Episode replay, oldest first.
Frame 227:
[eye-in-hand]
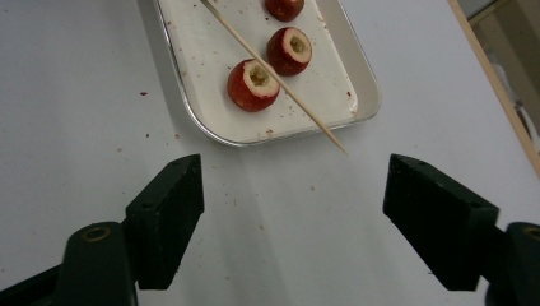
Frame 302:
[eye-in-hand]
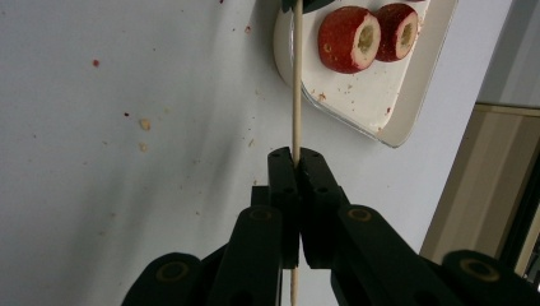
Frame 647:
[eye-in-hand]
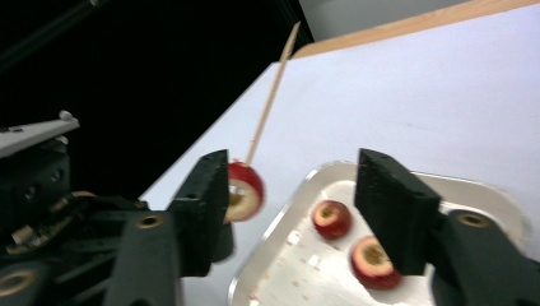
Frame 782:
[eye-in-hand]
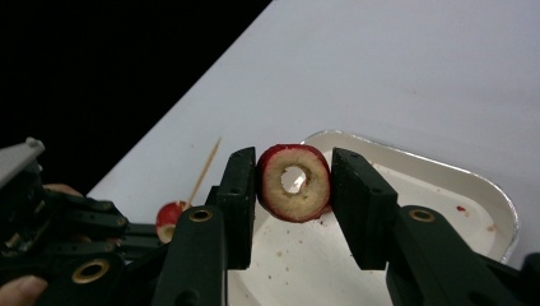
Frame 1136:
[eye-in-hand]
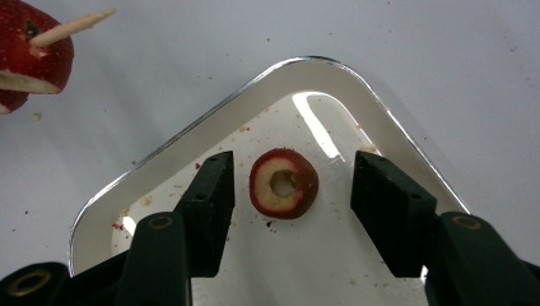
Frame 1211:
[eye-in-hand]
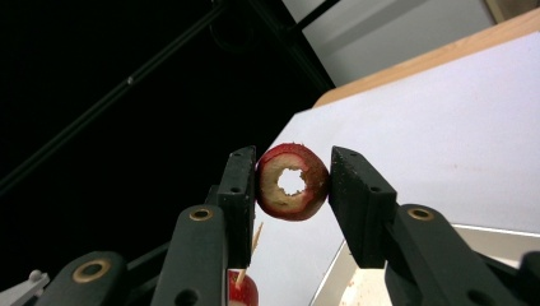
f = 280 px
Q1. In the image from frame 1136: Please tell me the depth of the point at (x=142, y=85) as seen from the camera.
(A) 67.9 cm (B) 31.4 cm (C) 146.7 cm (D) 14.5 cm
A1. D

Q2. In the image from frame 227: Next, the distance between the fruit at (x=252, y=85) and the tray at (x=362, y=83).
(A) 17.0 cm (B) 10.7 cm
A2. B

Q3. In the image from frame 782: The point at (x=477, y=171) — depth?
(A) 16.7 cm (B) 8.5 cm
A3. A

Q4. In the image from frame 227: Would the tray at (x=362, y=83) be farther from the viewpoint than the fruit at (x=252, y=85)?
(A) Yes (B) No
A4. A

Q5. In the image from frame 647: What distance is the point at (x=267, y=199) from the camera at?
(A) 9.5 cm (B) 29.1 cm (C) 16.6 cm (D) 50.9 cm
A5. B

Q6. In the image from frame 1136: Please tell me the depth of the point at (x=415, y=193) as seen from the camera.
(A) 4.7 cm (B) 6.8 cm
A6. B

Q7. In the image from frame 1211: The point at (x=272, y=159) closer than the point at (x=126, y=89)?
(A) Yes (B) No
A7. A

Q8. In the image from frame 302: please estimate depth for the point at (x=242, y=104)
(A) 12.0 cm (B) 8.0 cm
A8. A

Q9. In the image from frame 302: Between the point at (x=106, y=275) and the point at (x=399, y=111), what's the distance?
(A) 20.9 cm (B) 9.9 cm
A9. A

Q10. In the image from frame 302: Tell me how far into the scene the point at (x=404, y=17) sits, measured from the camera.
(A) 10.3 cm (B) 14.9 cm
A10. B

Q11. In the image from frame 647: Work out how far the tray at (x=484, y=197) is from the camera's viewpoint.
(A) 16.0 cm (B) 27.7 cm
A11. A

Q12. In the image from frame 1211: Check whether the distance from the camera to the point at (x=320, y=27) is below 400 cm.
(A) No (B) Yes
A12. B

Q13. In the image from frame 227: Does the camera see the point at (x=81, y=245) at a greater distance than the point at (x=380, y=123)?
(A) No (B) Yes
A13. A

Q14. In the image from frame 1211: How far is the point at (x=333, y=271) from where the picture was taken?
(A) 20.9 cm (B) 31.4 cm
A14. A

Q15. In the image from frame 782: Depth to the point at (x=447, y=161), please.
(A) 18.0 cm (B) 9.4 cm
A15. A

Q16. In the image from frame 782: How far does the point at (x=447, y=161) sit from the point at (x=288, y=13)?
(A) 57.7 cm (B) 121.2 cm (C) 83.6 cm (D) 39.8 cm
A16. D

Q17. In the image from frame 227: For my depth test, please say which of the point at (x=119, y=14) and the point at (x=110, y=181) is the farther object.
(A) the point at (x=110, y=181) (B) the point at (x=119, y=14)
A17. B

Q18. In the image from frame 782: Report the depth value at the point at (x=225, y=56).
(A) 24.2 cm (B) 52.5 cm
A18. B

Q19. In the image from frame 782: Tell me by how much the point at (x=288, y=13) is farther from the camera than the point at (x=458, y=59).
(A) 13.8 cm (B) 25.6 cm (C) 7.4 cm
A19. B

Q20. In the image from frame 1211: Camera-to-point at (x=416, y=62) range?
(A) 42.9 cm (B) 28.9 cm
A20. A

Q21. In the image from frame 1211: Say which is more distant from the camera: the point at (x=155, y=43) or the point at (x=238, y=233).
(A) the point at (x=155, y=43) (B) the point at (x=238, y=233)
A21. A

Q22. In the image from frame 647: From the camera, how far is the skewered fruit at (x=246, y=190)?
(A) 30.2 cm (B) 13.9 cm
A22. B

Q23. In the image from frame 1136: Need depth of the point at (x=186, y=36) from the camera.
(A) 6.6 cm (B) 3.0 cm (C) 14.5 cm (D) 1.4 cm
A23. C

